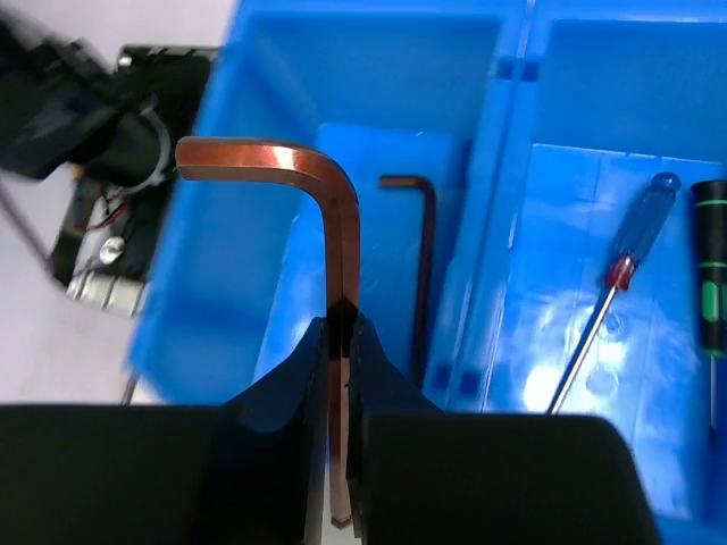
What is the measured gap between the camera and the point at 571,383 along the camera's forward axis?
0.26 meters

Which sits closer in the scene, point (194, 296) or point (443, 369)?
point (443, 369)

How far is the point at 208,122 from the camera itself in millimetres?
226

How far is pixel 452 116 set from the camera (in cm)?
28.4

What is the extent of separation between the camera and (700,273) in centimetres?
25.0

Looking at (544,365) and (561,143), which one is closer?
(544,365)

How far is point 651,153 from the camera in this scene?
0.893 ft

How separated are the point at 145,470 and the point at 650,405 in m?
0.28

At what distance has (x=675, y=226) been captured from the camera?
26.2 cm

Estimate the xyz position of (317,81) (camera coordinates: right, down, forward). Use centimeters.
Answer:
(-2.9, -12.6, 28.0)

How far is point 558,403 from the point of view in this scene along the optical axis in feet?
0.84

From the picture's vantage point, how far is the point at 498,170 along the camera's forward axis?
0.18 metres

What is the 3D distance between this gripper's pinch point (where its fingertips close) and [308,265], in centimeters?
17.3

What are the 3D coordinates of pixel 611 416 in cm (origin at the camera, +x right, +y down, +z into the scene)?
(14.1, 7.8, 25.1)

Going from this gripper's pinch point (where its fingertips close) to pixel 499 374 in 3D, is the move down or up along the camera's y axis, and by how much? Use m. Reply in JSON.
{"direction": "down", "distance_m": 0.041}

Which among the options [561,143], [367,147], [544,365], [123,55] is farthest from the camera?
[123,55]

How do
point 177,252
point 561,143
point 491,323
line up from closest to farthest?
point 491,323 < point 177,252 < point 561,143

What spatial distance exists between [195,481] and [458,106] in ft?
0.90

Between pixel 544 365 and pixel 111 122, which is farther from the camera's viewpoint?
pixel 111 122

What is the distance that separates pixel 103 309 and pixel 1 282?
118 mm

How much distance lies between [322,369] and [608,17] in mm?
195

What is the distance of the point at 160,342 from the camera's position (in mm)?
219

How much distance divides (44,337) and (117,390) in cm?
8.8

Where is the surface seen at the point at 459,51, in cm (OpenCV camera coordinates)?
(4.9, -11.6, 22.6)

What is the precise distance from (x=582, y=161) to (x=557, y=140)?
0.02m

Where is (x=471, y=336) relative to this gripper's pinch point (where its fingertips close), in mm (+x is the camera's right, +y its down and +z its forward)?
(48, 6, 23)

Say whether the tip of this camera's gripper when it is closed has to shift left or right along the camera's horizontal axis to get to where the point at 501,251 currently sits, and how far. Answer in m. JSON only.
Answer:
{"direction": "right", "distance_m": 0.062}
